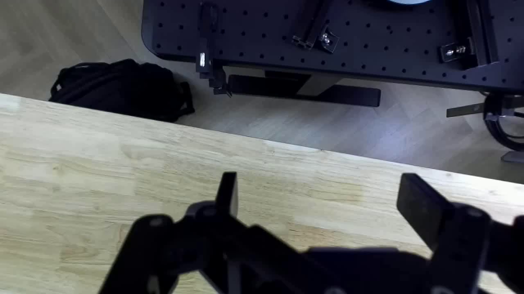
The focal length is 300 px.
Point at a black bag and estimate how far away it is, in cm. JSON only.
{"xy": [124, 87], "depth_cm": 83.1}
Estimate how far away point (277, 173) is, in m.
0.530
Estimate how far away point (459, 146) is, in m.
1.301
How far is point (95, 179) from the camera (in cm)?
52.8
